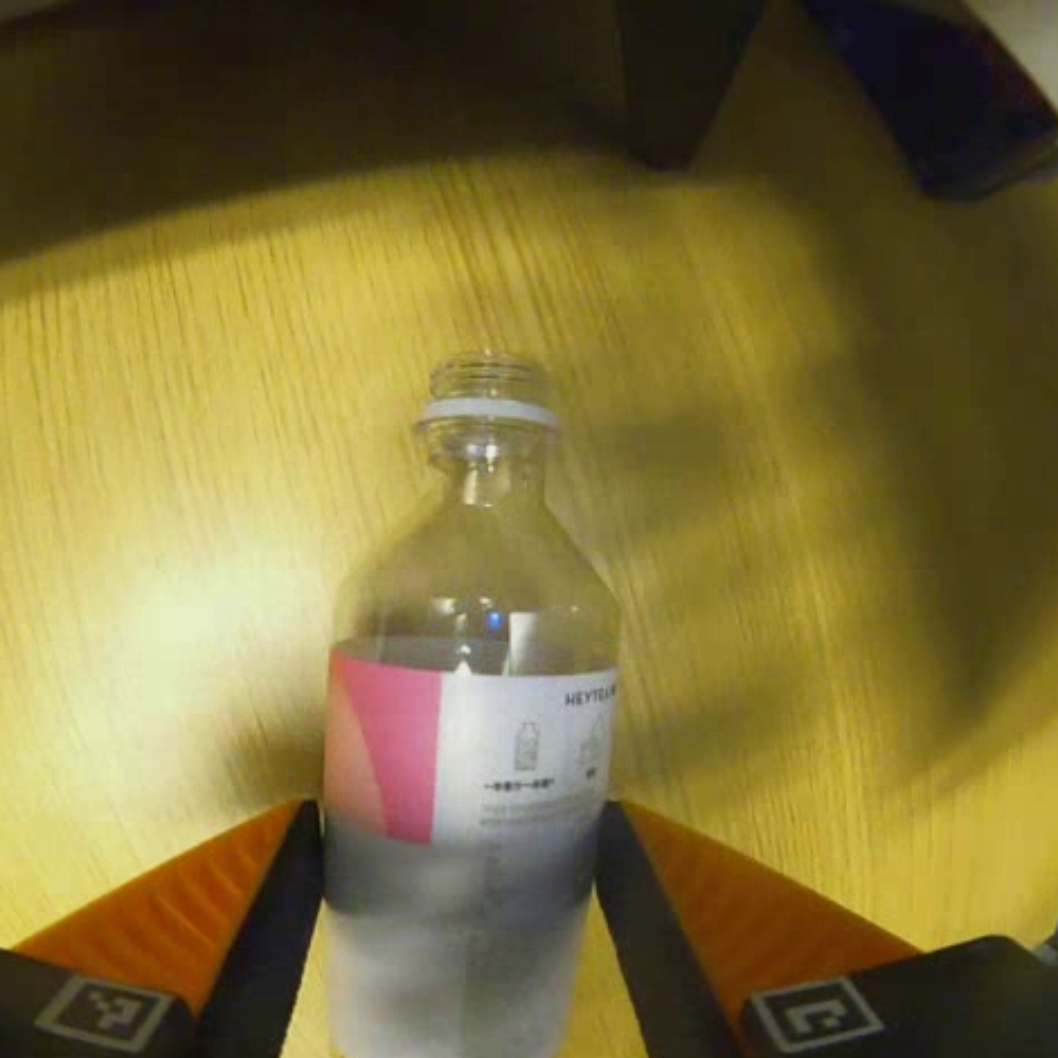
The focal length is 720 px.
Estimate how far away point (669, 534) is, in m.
0.185
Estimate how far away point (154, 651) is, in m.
0.169
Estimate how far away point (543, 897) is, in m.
0.121
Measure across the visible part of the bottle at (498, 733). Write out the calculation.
Real size ~ 5.5 cm
Endpoints: (326, 724), (611, 739)
Size in the image = sqrt((611 - 326)**2 + (739 - 724)**2) = 285 px
